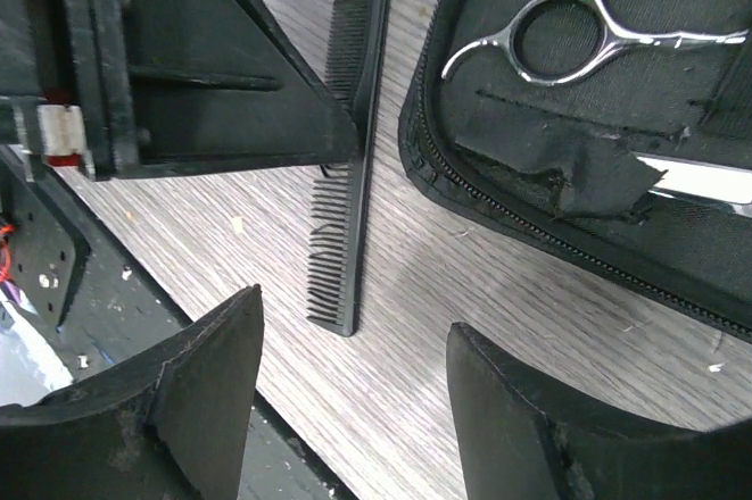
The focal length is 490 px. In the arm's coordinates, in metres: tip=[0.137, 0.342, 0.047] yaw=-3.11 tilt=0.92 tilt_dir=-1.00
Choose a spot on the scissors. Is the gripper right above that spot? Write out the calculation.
Scissors: at (621, 40)
Spot straight below the gripper: (403, 310)
Error right in the image ≈ 0.067 m
Error up in the image ≈ 0.078 m
Image right, in the arm's axes = (cos(yaw), sin(yaw)) = (cos(-3.11), sin(-3.11)) = (-1.000, -0.032)
Image up, in the arm's axes = (-sin(yaw), cos(yaw)) = (0.032, -1.000)
Move = error right · image right + error up · image up = 0.067 · (-1.000, -0.032) + 0.078 · (0.032, -1.000) = (-0.065, -0.080) m
Goal = tip + move = (0.137, 0.342) + (-0.065, -0.080) = (0.072, 0.262) m
Distance to move = √((-0.065)² + (-0.080)²) = 0.103 m
Lined up (within 0.02 m)? 0.103 ≥ 0.02, so no
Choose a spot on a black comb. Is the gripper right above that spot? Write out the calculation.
Black comb: at (356, 39)
Spot straight below the gripper: (403, 310)
Error right in the image ≈ -0.017 m
Error up in the image ≈ 0.096 m
Image right, in the arm's axes = (cos(yaw), sin(yaw)) = (cos(-3.11), sin(-3.11)) = (-1.000, -0.032)
Image up, in the arm's axes = (-sin(yaw), cos(yaw)) = (0.032, -1.000)
Move = error right · image right + error up · image up = -0.017 · (-1.000, -0.032) + 0.096 · (0.032, -1.000) = (0.020, -0.095) m
Goal = tip + move = (0.137, 0.342) + (0.020, -0.095) = (0.157, 0.247) m
Distance to move = √(0.020² + (-0.095)²) = 0.097 m
Lined up (within 0.02 m)? 0.097 ≥ 0.02, so no
